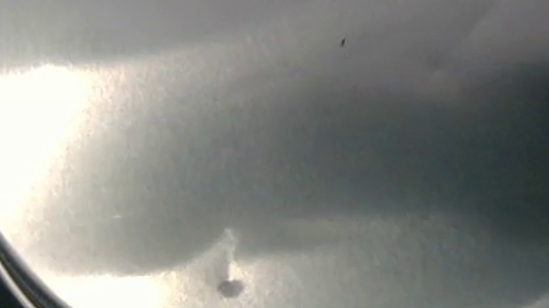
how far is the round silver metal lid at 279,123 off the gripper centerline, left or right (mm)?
10 mm right
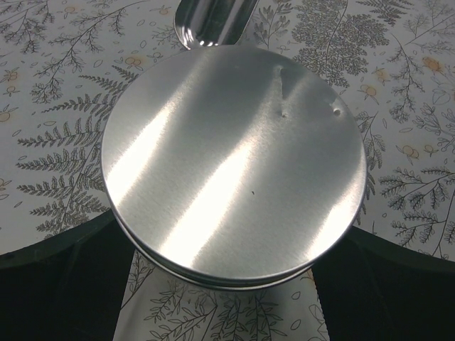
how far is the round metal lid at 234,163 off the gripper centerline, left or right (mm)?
5 mm right
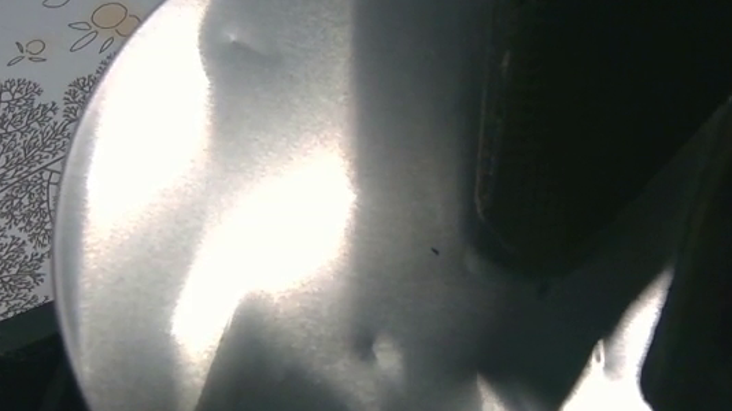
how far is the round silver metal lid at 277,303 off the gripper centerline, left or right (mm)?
8 mm left
